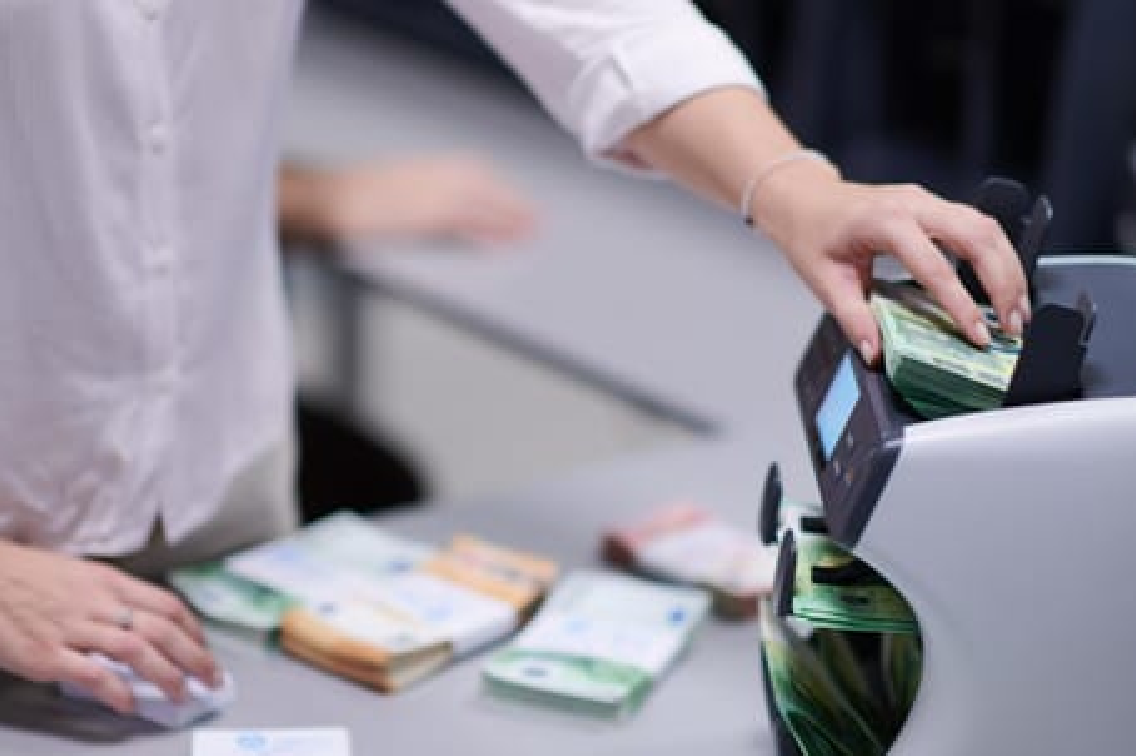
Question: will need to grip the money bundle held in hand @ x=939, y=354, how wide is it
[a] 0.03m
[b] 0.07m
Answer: b

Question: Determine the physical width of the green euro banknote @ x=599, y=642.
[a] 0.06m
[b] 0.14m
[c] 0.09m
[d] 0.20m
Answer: c

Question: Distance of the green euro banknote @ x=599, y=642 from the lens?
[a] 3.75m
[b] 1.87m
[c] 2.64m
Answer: b

